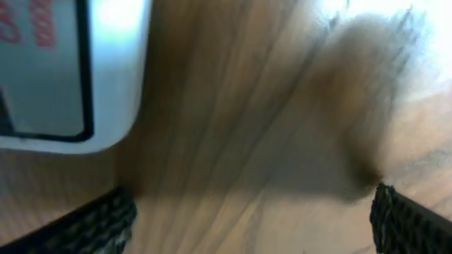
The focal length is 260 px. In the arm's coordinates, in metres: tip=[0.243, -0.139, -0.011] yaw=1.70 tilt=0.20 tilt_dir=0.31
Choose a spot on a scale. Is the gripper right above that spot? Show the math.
Scale: pixel (75, 13)
Going straight down, the gripper lands at: (251, 197)
Gap right in the picture ≈ -0.027 m
Gap up in the picture ≈ 0.073 m
Picture right, in the arm's axes = (cos(yaw), sin(yaw)) = (cos(1.70), sin(1.70)) = (-0.129, 0.992)
Picture up, in the arm's axes = (-sin(yaw), cos(yaw)) = (-0.992, -0.129)
Move = gap right × picture right + gap up × picture up = -0.027 × (-0.129, 0.992) + 0.073 × (-0.992, -0.129) = (-0.069, -0.036) m
Target = tip + move = (0.243, -0.139) + (-0.069, -0.036) = (0.174, -0.175) m
Length of the move = √((-0.069)² + (-0.036)²) = 0.078 m
Lined up (within 0.02 m)? 0.078 ≥ 0.02, so no
